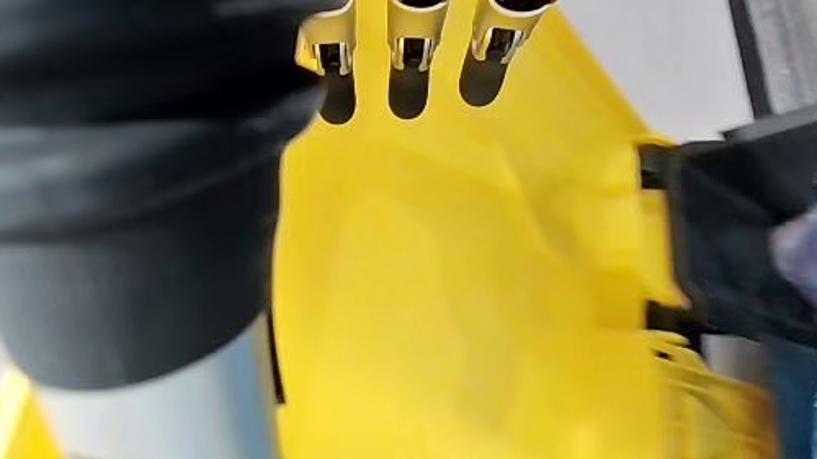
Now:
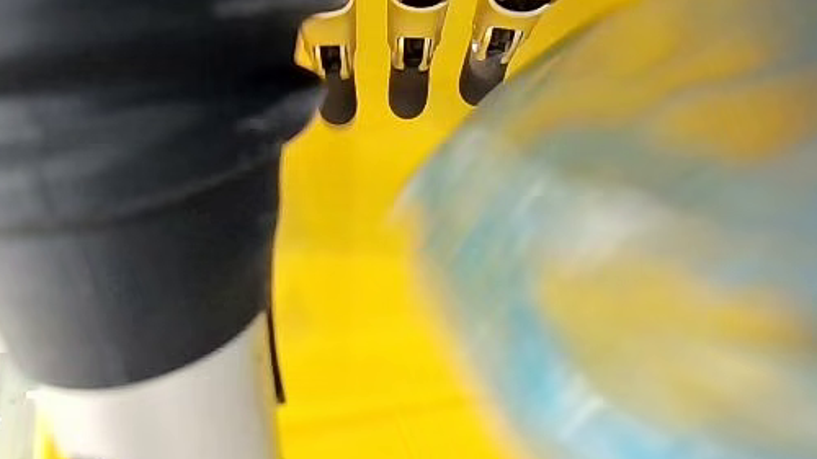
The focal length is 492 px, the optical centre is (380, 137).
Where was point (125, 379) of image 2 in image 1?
on the gripper
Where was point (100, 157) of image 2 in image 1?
on the gripper
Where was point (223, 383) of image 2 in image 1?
on the gripper
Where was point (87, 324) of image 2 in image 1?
on the gripper
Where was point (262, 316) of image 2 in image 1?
on the gripper
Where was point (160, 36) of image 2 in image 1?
on the gripper
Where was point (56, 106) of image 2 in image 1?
on the gripper
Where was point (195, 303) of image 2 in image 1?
on the gripper
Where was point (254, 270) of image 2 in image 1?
on the gripper
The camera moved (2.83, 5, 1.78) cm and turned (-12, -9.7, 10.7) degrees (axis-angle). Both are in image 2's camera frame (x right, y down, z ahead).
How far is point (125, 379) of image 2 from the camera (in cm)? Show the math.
Same point in image 1: it moves with the camera, so can't triangulate
Depth by eye ~ 5.6 cm
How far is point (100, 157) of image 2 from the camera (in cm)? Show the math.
Same point in image 1: it moves with the camera, so can't triangulate
Depth by eye ~ 4.7 cm
